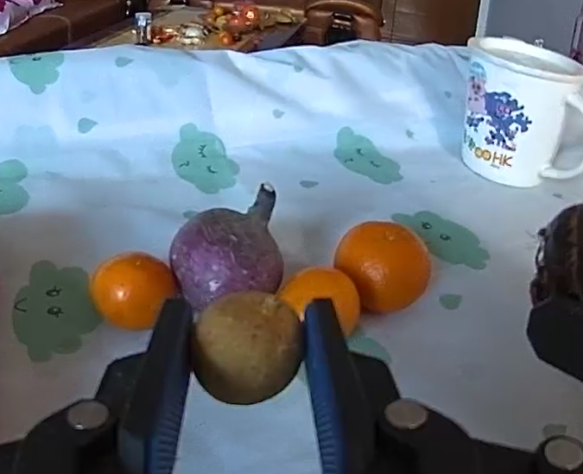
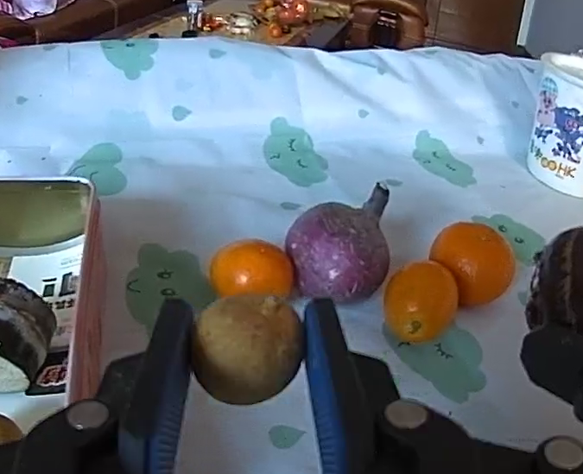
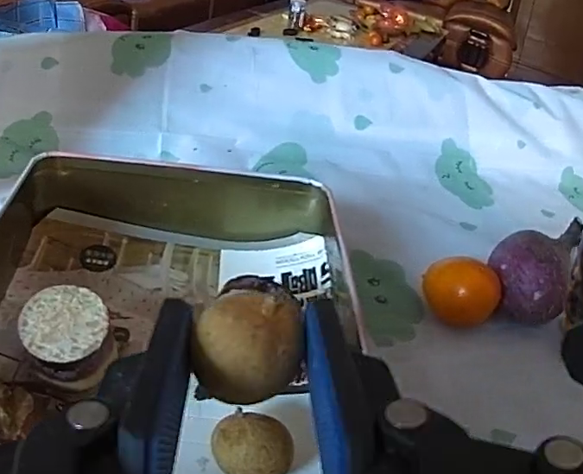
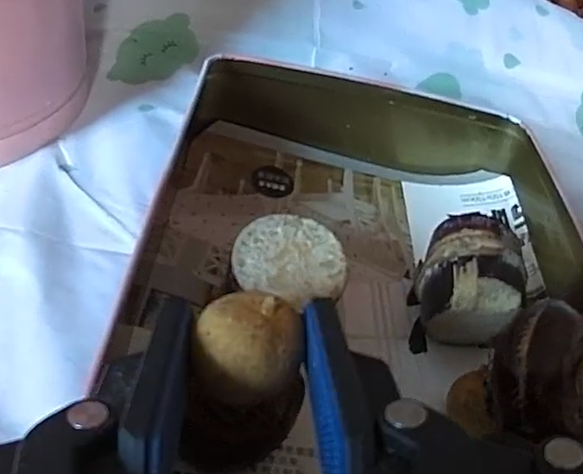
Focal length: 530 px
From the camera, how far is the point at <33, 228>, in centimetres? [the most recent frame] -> 18.5
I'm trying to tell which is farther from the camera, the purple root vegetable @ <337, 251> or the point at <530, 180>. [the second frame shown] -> point at <530, 180>
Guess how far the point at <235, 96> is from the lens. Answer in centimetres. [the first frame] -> 38.5
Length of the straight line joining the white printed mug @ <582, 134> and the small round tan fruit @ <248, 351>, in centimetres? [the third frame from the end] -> 35.9
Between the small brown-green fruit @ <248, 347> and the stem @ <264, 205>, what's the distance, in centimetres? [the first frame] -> 12.9
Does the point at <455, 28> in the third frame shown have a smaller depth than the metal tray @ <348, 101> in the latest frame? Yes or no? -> No.
